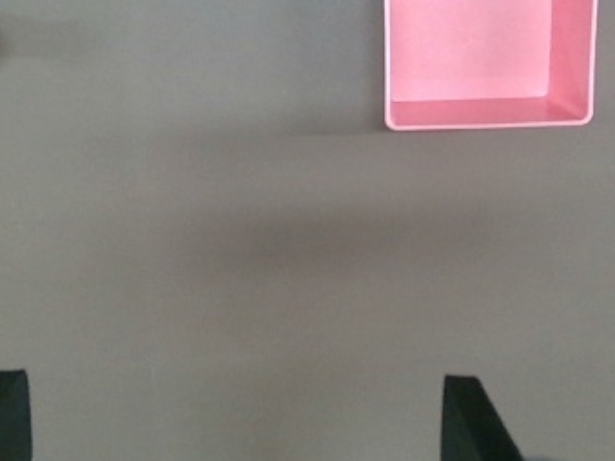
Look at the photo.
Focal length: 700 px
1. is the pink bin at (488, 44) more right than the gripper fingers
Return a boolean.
True
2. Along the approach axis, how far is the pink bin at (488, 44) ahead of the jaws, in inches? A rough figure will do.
It's 15in.
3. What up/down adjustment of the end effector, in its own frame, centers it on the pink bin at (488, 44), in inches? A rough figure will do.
Go 3in up.
